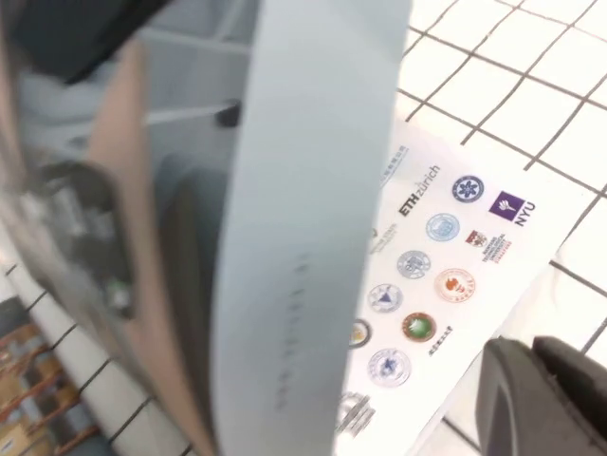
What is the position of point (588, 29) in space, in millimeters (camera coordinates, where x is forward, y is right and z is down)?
(368, 184, -131)

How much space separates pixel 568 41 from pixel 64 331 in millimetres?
376

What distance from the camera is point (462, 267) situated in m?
0.309

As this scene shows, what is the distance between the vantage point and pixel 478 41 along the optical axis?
0.392 m

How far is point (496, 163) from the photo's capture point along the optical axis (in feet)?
1.122

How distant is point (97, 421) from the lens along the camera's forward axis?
1.116ft

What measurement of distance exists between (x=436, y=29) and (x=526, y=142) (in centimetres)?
11.7

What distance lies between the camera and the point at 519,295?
11.71 inches

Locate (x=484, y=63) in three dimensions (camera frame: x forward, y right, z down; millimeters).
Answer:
(382, 122, -114)

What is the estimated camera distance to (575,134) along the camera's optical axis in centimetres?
33.7

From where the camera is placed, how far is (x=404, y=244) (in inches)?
12.82

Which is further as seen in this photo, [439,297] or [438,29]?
[438,29]

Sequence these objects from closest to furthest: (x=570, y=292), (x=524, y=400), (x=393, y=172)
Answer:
(x=524, y=400)
(x=570, y=292)
(x=393, y=172)

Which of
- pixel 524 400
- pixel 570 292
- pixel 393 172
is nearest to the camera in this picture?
pixel 524 400

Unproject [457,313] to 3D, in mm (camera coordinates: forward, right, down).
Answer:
(298, 82, 40)

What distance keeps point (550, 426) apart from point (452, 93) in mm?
329

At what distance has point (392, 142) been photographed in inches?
14.42

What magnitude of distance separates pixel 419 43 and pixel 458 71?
0.041 meters

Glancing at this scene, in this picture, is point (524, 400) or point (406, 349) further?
point (406, 349)

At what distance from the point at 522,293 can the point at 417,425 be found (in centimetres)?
8.6

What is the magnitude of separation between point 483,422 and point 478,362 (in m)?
0.189

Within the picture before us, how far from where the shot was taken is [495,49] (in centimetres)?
38.4
